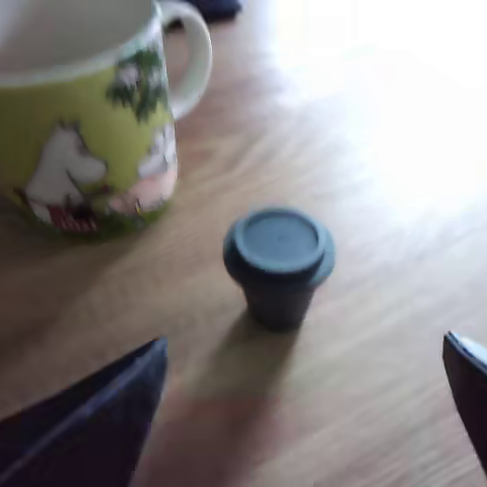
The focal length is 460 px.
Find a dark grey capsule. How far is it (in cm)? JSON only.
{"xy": [278, 264], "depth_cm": 13.8}
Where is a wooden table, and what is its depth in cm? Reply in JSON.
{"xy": [443, 203], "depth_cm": 21.8}
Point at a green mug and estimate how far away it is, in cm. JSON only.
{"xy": [68, 132], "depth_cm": 15.1}
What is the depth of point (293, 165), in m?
0.23
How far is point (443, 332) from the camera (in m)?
0.17
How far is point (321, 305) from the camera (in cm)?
17.9
